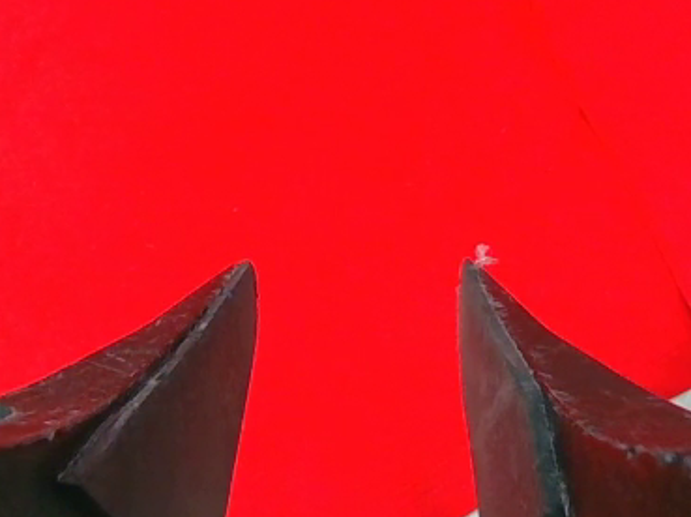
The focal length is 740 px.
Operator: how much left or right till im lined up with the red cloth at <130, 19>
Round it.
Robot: 8 cm to the left
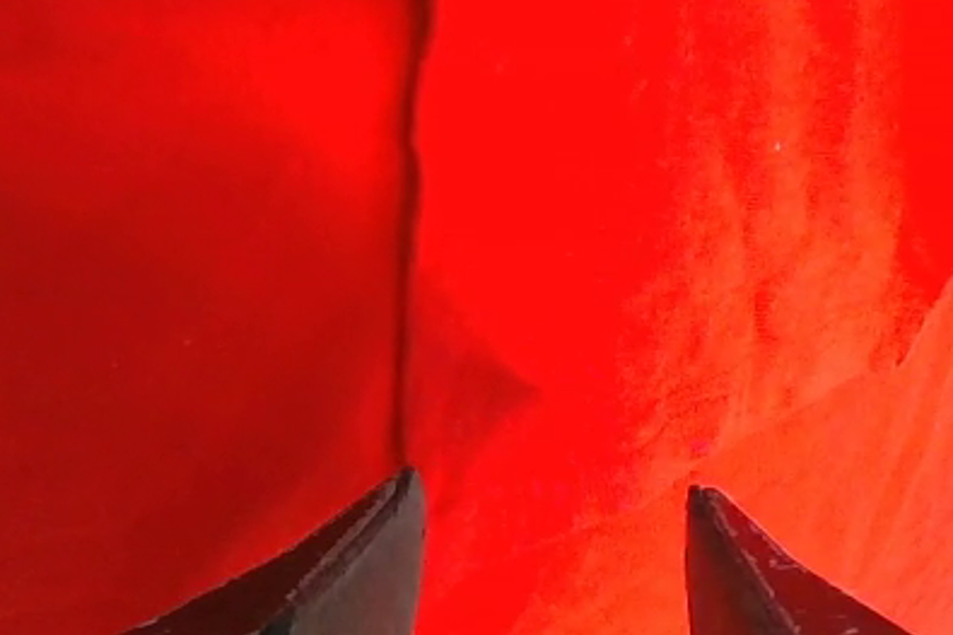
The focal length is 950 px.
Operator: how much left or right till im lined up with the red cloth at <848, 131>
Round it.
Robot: 6 cm to the right
